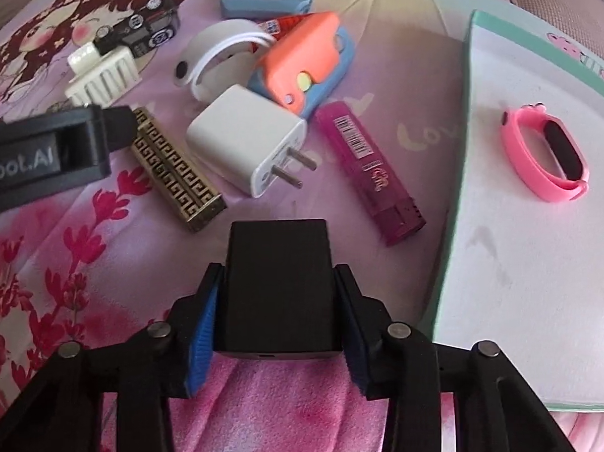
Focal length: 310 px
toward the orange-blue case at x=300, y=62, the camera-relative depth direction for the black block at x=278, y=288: farther
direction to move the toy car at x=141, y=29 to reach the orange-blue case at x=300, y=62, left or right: right
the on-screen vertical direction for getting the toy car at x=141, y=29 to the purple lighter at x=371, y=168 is down
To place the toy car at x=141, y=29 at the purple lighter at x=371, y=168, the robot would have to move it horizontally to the right in the image.
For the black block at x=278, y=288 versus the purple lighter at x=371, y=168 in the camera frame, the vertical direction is down.
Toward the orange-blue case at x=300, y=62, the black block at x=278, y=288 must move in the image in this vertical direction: up.
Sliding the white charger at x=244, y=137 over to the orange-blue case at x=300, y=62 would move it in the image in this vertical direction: up.
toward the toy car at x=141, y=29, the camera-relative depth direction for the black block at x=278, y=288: farther
